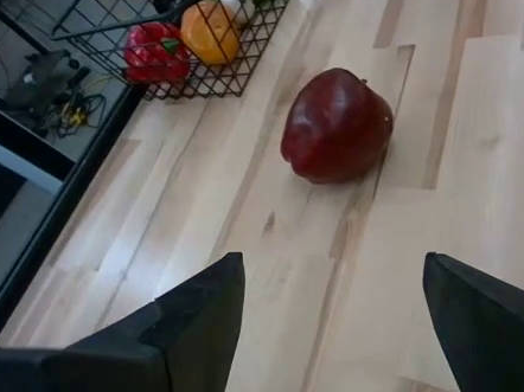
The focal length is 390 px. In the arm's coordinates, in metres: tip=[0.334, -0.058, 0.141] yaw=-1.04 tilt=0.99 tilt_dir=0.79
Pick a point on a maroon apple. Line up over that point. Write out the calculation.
Maroon apple: at (336, 126)
Where the gripper would land: (411, 365)
Error right in the image ≈ -0.019 m
Error up in the image ≈ 0.144 m
Image right, in the arm's axes = (cos(yaw), sin(yaw)) = (cos(-1.04), sin(-1.04)) = (0.506, -0.862)
Image up, in the arm's axes = (-sin(yaw), cos(yaw)) = (0.862, 0.506)
Move = error right × image right + error up × image up = -0.019 × (0.506, -0.862) + 0.144 × (0.862, 0.506) = (0.115, 0.089) m
Goal = tip + move = (0.334, -0.058) + (0.115, 0.089) = (0.449, 0.031) m
Distance to move = √(0.115² + 0.089²) = 0.145 m
Lined up before moving (within 0.02 m)? 0.145 ≥ 0.02, so no
